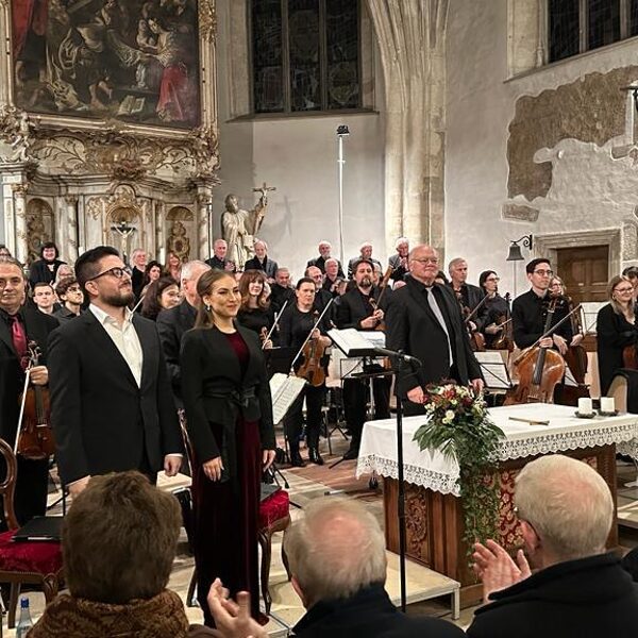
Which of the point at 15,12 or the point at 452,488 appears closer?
the point at 452,488

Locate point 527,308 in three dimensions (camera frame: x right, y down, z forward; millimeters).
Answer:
(1714, -83, 6770)

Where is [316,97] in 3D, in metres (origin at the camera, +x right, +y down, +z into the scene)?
(-0.05, -4.57, 17.02)

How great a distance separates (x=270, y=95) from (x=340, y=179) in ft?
7.92

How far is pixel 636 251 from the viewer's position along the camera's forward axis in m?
11.7

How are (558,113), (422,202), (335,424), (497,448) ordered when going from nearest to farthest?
(497,448) → (335,424) → (558,113) → (422,202)

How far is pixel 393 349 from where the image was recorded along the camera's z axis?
16.9 feet

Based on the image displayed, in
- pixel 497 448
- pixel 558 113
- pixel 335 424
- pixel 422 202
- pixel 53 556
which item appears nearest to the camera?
pixel 53 556

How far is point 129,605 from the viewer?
1.52m

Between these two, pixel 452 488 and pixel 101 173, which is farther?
pixel 101 173

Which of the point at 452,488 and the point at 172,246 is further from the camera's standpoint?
the point at 172,246

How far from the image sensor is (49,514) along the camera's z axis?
18.4ft

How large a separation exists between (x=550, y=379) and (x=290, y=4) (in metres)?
13.1

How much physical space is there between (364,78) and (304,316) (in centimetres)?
1094

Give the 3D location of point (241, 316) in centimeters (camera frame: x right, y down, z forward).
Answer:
(-63, -2, 680)

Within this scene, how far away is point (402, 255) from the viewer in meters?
11.1

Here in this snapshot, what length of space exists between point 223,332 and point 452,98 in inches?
498

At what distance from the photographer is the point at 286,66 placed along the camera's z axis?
17.1 meters

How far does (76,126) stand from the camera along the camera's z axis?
14.1m

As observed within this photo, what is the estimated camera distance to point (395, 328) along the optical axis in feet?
16.8

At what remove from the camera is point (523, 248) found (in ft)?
44.7

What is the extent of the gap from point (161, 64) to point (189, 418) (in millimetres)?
13090

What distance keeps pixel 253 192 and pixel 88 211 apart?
3736mm
